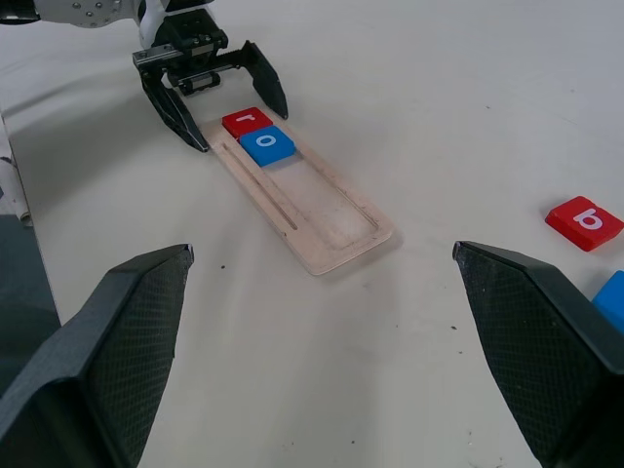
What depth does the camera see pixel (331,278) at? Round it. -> 23 cm.
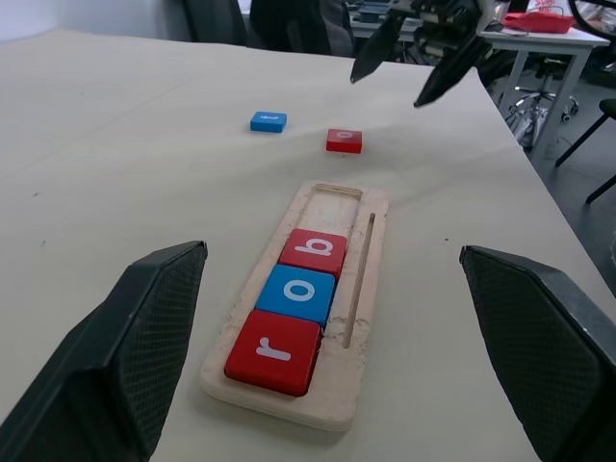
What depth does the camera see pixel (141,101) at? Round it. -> 45 cm.
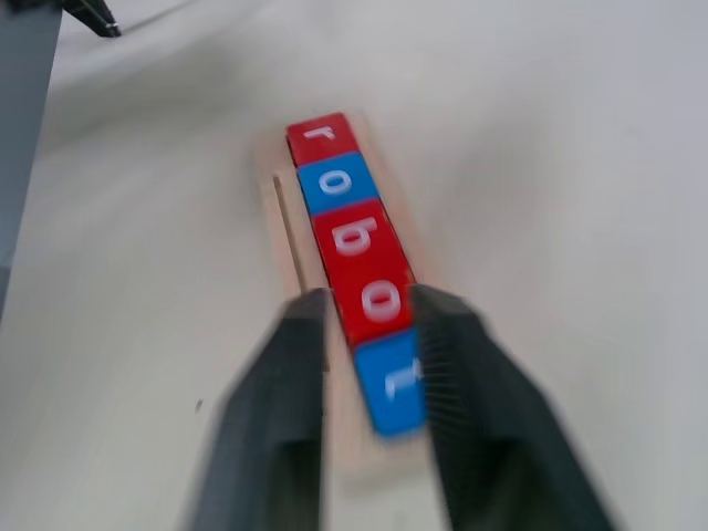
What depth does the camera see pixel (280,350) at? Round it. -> 7 cm.
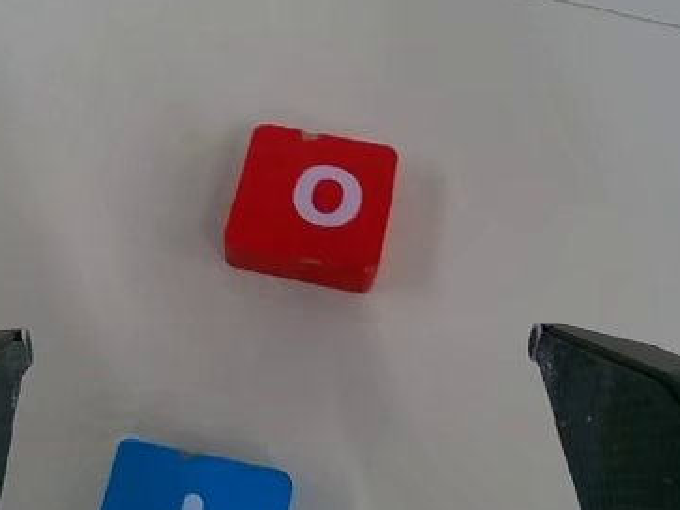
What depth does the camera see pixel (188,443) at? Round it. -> 15 cm.
